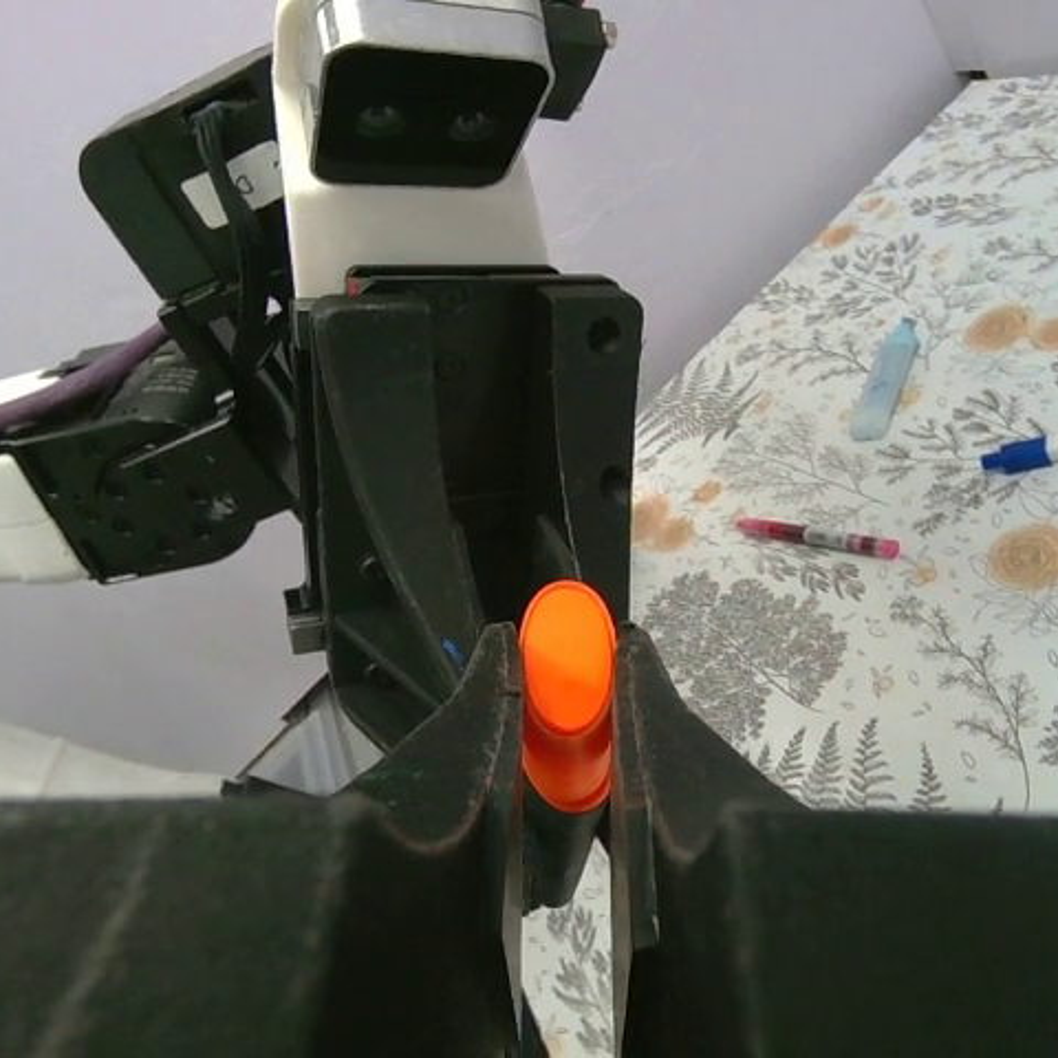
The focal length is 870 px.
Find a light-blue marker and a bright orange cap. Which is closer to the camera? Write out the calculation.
Light-blue marker: at (887, 375), depth ≈ 54.9 cm
Bright orange cap: at (569, 629), depth ≈ 13.2 cm
Depths: 13.2 < 54.9
Closer to the camera: bright orange cap
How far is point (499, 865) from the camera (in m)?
0.090
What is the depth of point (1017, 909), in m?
0.032
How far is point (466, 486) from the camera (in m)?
0.195
